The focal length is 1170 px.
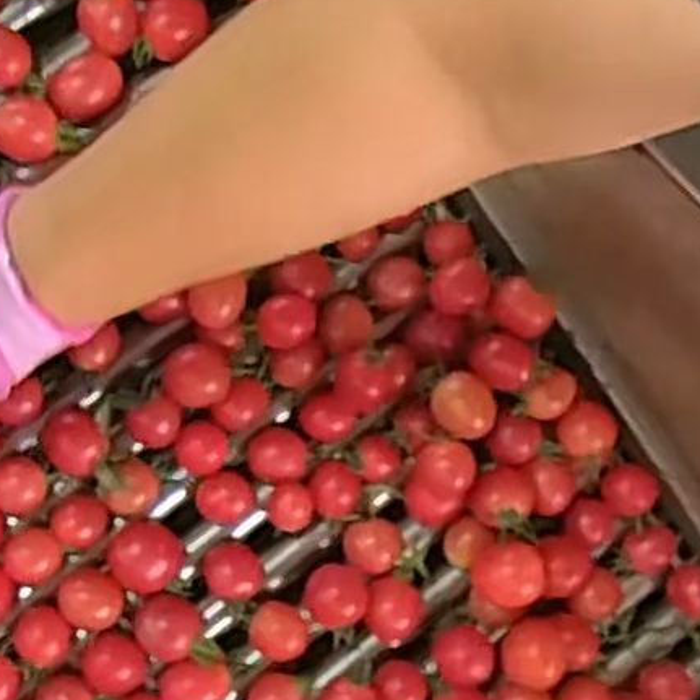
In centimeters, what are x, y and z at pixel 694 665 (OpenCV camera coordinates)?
(18.1, 16.7, 62.6)

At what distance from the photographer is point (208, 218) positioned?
0.363m

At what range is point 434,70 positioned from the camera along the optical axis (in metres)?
0.310

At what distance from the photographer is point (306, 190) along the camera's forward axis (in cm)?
34.9

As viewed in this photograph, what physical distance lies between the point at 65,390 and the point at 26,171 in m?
0.103

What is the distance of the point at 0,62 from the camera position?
1.685 feet

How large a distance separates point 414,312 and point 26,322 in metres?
0.224

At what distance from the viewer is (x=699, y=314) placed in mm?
483

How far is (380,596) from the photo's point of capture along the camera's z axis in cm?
56.1

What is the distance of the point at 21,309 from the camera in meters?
0.403

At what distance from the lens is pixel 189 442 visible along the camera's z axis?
53.4 cm

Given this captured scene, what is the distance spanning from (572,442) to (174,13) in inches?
10.86

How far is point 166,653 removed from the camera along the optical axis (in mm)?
529

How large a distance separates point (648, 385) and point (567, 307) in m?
0.053

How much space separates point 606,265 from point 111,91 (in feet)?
0.772

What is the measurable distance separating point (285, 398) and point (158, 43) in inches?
6.91

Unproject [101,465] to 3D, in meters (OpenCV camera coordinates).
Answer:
(-0.112, 0.052, 0.518)

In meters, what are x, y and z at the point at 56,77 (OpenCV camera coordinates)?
(-0.135, -0.124, 0.531)
